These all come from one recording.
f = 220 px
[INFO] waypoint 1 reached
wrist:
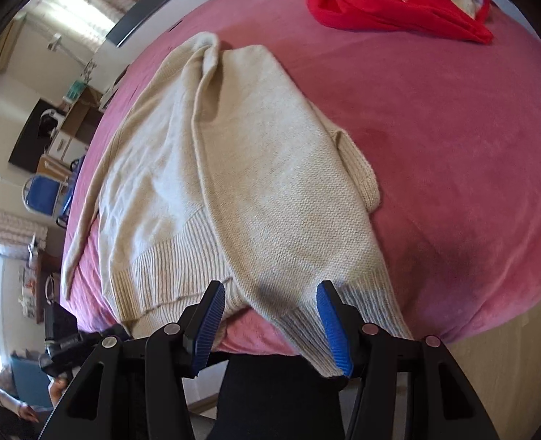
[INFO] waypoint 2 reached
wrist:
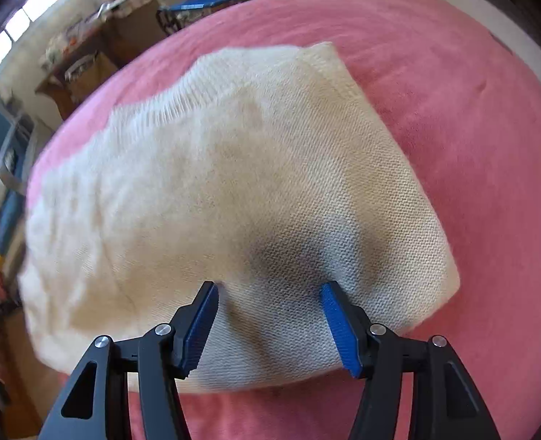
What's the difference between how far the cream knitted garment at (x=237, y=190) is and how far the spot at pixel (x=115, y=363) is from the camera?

~0.081 m

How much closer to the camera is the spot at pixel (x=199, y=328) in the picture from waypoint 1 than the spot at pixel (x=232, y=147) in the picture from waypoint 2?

0.069 m

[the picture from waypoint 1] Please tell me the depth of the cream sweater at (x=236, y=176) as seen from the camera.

~0.174 m

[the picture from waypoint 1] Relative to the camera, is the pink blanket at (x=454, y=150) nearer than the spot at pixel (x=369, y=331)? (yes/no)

No

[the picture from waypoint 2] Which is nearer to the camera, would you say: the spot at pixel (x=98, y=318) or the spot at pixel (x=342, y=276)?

The spot at pixel (x=342, y=276)

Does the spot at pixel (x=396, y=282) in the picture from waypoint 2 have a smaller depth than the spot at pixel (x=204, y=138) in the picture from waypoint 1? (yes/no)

Yes

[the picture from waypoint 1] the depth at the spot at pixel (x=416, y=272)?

~0.104 m

